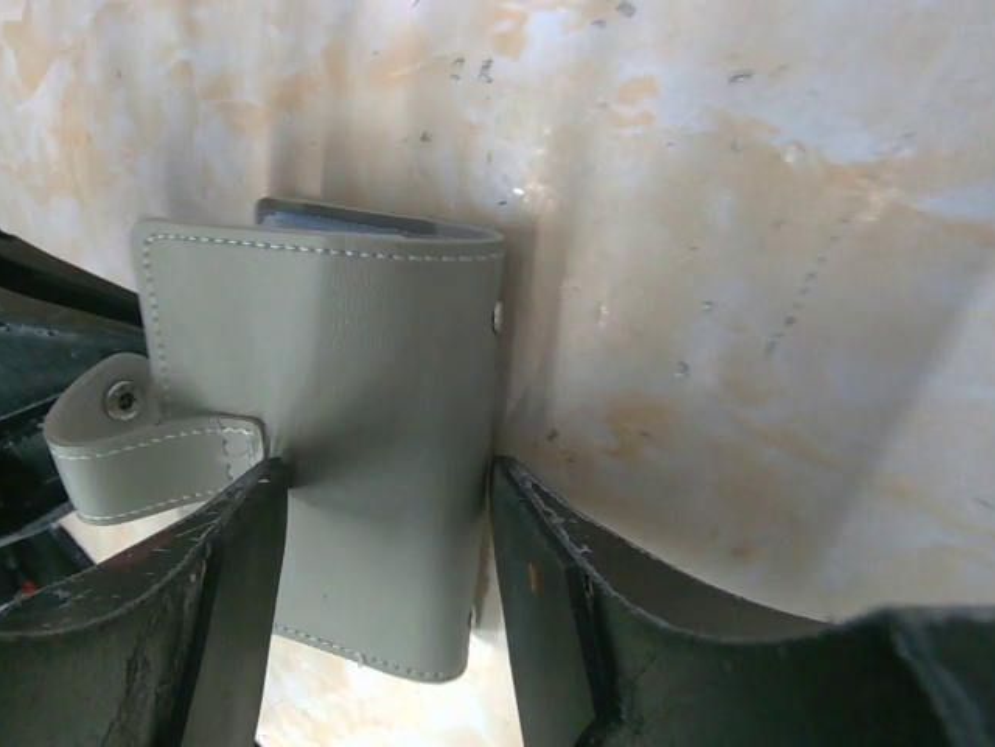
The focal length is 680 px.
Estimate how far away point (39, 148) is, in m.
0.266
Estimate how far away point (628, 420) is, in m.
0.128
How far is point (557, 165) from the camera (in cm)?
12.4
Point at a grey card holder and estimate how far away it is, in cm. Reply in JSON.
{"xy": [317, 312], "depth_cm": 13.0}
